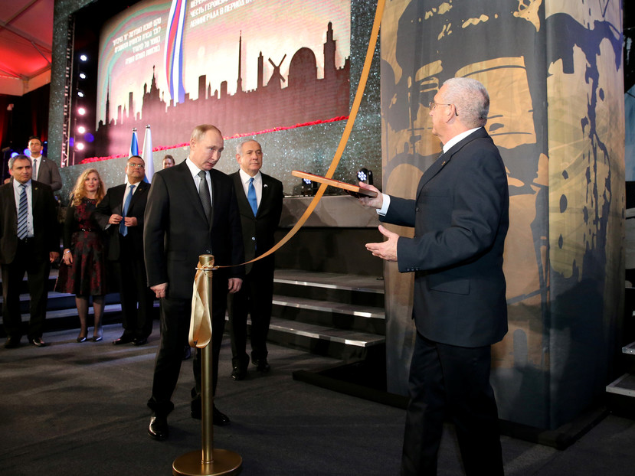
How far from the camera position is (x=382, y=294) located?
4.49m

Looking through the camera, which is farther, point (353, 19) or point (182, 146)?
point (182, 146)

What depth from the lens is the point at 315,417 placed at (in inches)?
118

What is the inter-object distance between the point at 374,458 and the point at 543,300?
1.18 metres

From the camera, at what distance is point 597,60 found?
9.17 ft

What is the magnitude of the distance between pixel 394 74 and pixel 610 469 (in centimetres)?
249

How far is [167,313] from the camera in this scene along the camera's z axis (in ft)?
8.85

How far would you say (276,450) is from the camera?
8.32 feet

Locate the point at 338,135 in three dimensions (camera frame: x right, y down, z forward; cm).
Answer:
(27, -126, 618)

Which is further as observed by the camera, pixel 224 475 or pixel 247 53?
pixel 247 53

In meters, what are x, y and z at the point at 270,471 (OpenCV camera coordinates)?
(-0.21, 1.07, 2.30)

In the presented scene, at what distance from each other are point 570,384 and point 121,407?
106 inches

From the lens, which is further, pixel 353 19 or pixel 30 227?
pixel 353 19

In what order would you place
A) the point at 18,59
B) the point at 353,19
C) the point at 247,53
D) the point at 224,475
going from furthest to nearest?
the point at 18,59 > the point at 247,53 > the point at 353,19 > the point at 224,475

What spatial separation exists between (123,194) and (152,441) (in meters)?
3.03

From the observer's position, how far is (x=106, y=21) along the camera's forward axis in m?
11.0

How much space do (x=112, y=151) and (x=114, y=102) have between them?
3.31 feet

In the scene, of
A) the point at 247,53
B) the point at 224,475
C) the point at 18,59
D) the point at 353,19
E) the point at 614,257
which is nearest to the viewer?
the point at 224,475

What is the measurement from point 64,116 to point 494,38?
423 inches

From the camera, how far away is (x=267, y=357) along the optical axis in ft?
14.8

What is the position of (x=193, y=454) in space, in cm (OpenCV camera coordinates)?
(-59, 103, 242)

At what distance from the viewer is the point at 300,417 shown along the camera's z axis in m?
3.00

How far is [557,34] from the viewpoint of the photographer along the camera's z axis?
8.25ft
